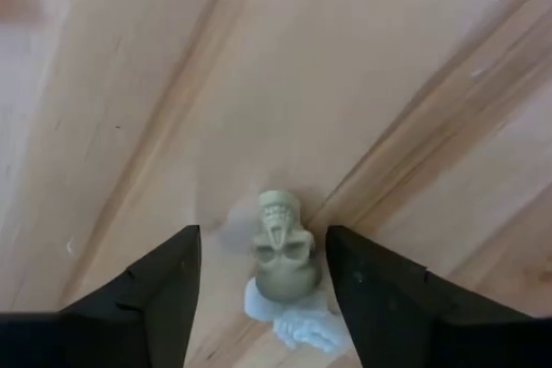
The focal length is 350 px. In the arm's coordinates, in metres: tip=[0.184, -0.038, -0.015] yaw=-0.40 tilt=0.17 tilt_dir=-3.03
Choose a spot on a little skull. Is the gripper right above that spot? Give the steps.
Little skull: at (282, 249)
Spot straight below the gripper: (266, 241)
Gap right in the picture ~ 0.005 m
Gap up in the picture ~ 0.003 m
Picture right, in the arm's axes = (cos(yaw), sin(yaw)) = (cos(-0.40), sin(-0.40)) = (0.921, -0.389)
Picture up, in the arm's axes = (-sin(yaw), cos(yaw)) = (0.389, 0.921)
Move = gap right * picture right + gap up * picture up = 0.005 * (0.921, -0.389) + 0.003 * (0.389, 0.921) = (0.006, 0.001) m
Goal = tip + move = (0.184, -0.038) + (0.006, 0.001) = (0.190, -0.037) m
Length of the move = sqrt(0.006**2 + 0.001**2) = 0.006 m
Lined up (within 0.02 m)? 0.006 < 0.02, so yes
